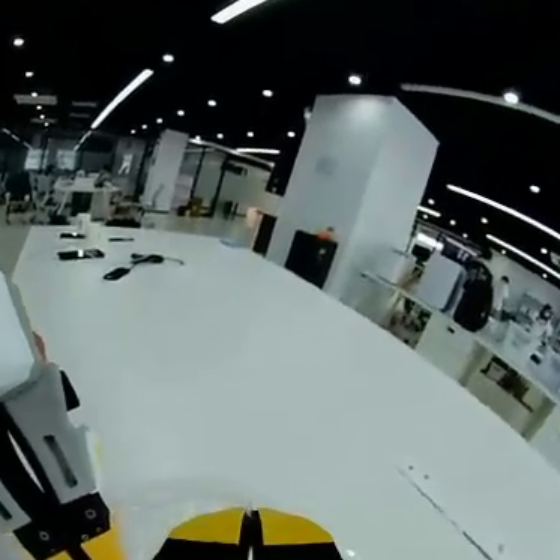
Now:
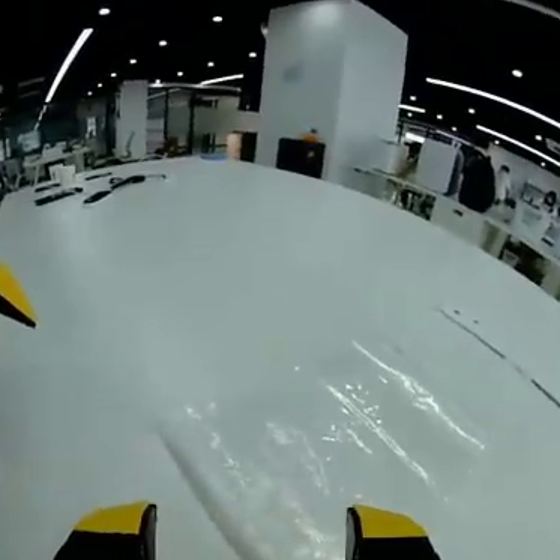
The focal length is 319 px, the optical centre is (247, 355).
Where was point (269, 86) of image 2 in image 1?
[299, 172]
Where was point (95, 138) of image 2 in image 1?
[126, 177]
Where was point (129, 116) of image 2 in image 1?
[163, 166]
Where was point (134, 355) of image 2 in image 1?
[135, 482]
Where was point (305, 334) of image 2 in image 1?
[272, 485]
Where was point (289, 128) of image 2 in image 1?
[307, 223]
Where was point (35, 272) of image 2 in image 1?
[52, 358]
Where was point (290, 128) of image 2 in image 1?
[309, 223]
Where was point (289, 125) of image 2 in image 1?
[308, 221]
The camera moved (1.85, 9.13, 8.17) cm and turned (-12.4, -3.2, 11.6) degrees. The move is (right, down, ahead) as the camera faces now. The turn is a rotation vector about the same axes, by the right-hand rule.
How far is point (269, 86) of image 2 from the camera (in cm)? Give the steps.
In image 1: (299, 172)
Lens distortion: too large to triangulate
Estimated depth ≈ 201.9 cm
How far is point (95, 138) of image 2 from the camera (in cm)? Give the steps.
In image 1: (126, 177)
Lens distortion: too large to triangulate
Estimated depth ≈ 420.2 cm
